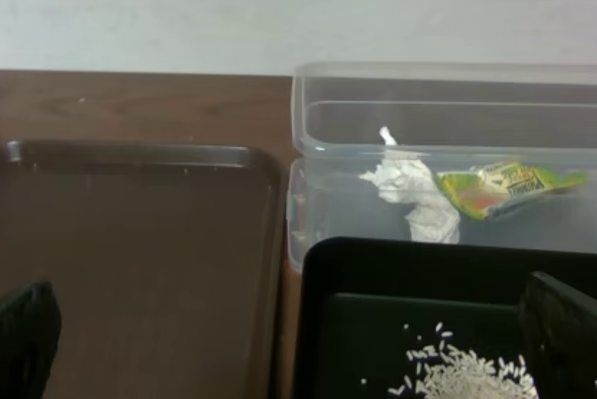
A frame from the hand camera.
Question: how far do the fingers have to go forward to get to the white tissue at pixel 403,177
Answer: 17.8 cm

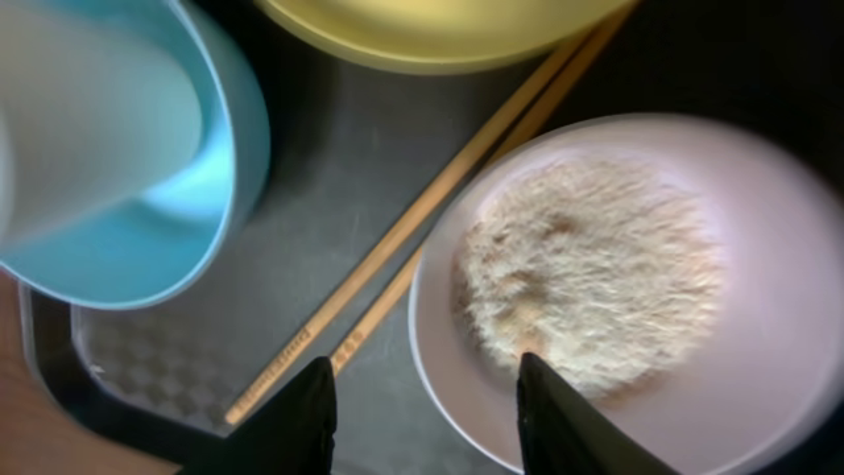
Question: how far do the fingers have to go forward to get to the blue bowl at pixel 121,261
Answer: 7.4 cm

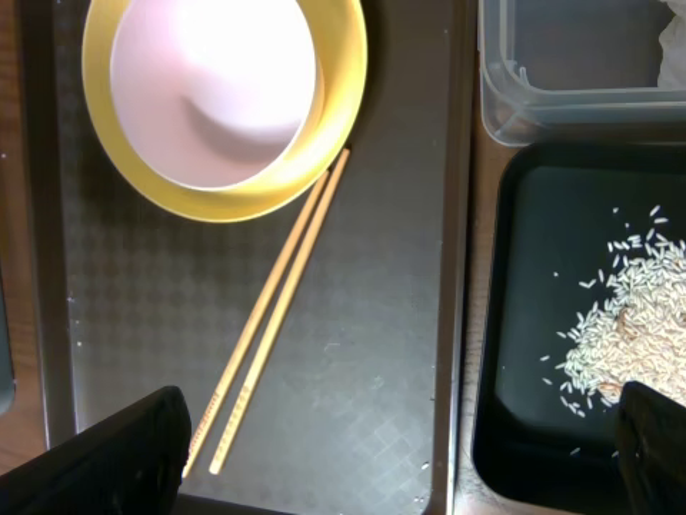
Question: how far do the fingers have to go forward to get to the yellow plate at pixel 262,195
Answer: 20.3 cm

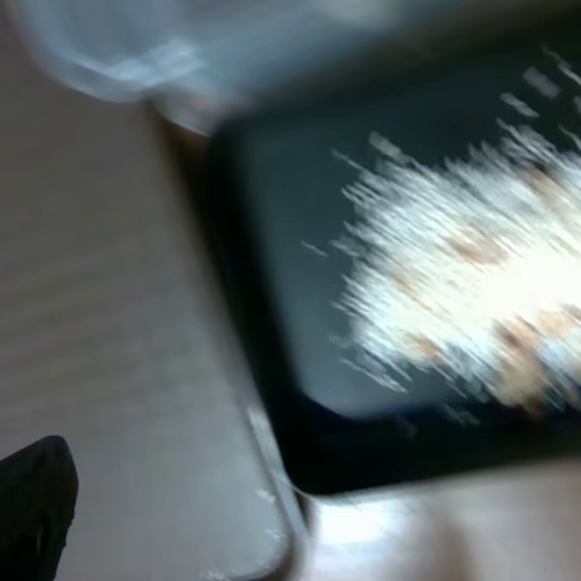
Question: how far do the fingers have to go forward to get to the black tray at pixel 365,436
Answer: 15.6 cm

